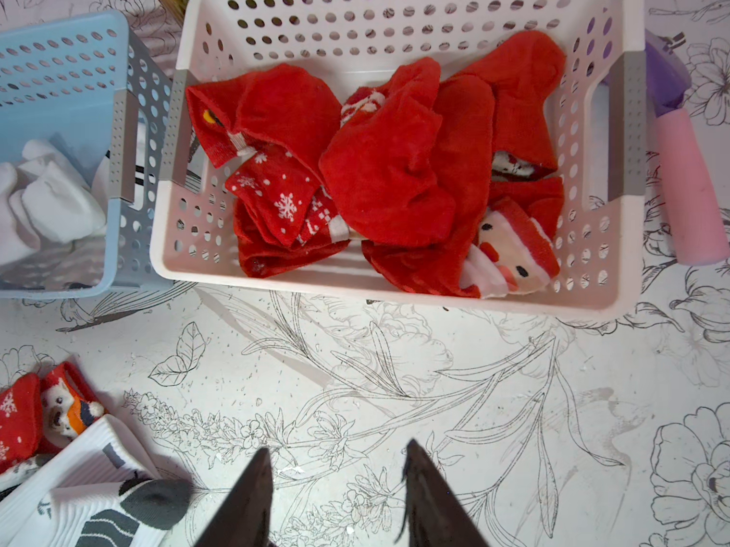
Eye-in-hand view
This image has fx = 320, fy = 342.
Input: Cropping steadily from the left border, which object starts losing pixels first: the white sock at pixel (104, 457) or the red snowflaked sock at pixel (392, 200)?
Output: The white sock.
Input: Would shoving the white sock at pixel (104, 457) rightward bring it closer to the middle of the picture?
Output: Yes.
Input: With sorted(objs, key=lambda o: -o.x), would the blue basket at pixel (66, 82) appear before or after a detection at the image's centre column?
Output: After.
